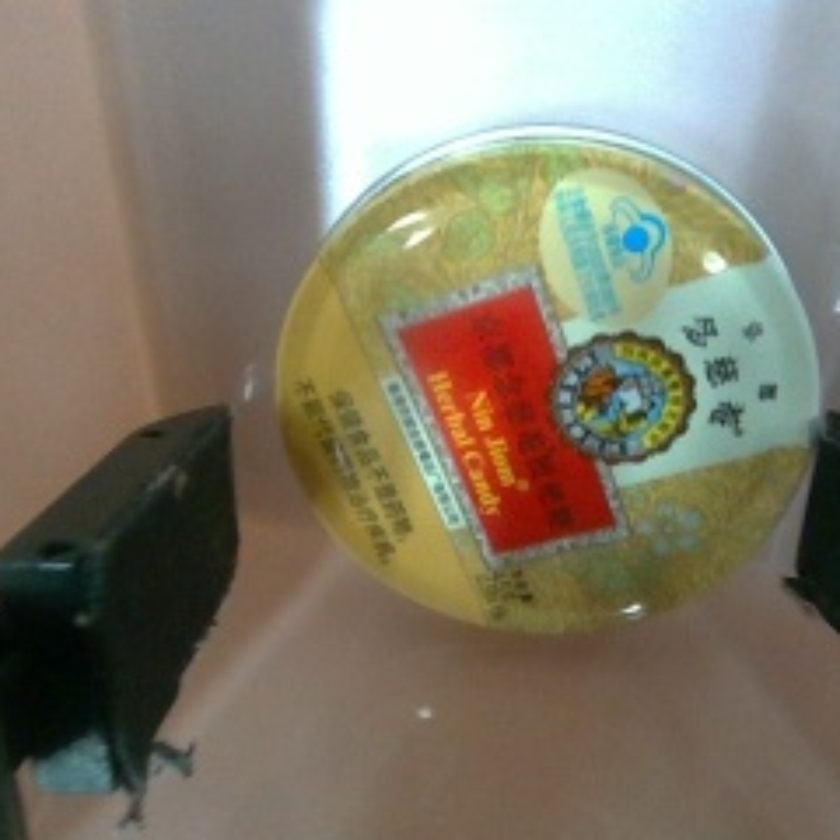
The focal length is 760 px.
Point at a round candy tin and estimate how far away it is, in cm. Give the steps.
Location: (551, 376)
Endpoints: (278, 381), (817, 381)
Apparent span = 817 - 278 = 539 px
Actual span ≈ 6.4 cm
Depth = focal length * actual span / apparent span = 760 * 6.4 / 539 = 9.0 cm
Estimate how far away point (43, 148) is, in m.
0.107
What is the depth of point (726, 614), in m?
0.138
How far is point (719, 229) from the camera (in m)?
0.081
